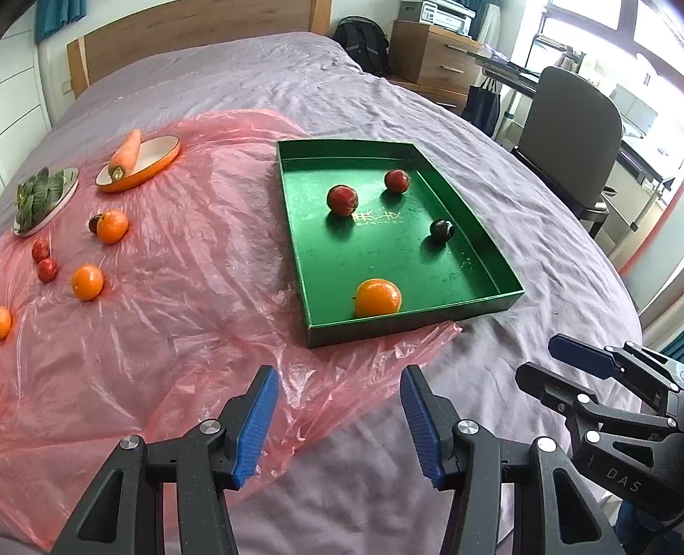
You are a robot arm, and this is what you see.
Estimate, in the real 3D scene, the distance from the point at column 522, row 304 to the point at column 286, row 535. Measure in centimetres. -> Approximately 31.1 centimetres.
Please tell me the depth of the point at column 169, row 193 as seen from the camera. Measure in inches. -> Its depth is about 12.5 inches.
